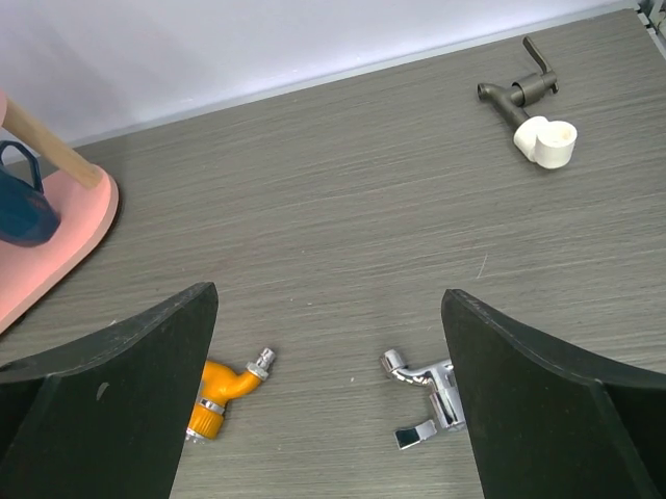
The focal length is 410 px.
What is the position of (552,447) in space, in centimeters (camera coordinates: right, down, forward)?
(4.0, 3.7, 7.5)

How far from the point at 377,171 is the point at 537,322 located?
0.24 metres

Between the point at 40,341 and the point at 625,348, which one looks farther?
the point at 40,341

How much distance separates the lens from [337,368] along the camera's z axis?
387mm

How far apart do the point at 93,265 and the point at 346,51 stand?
1.486 ft

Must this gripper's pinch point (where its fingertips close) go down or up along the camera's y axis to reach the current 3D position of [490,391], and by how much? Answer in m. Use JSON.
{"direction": "down", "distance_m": 0.019}

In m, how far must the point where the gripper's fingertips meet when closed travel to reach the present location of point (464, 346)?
0.05

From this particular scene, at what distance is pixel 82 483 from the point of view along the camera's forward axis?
7.7 cm

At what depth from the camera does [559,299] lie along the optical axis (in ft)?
1.18

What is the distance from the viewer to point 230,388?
38.3 centimetres

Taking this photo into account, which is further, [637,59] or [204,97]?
[204,97]

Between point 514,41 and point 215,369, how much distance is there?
20.78 inches

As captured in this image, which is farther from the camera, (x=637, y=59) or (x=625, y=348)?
(x=637, y=59)

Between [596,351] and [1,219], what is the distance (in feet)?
2.10

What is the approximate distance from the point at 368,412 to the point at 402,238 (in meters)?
0.18

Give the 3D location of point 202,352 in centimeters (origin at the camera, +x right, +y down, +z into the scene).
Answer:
(-4.5, 3.5, 13.8)

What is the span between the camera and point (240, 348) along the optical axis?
0.42m

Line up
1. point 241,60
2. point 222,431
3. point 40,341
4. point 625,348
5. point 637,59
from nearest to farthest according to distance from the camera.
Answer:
point 625,348 → point 222,431 → point 637,59 → point 40,341 → point 241,60

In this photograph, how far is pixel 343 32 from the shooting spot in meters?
0.55

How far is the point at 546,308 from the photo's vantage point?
36.0 centimetres

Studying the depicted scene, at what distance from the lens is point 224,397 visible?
382 millimetres

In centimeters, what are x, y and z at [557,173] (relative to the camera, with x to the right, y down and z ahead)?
(22.9, -7.8, 41.6)

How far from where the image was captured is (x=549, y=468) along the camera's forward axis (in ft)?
0.25

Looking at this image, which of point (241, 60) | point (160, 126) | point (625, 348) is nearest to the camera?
point (625, 348)

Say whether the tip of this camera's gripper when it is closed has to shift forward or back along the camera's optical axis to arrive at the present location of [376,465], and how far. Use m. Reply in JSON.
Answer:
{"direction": "forward", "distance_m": 0.192}

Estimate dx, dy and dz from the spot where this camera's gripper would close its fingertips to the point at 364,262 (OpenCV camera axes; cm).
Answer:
(3.5, -0.4, 28.1)

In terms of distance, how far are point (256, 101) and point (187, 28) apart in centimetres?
12.6
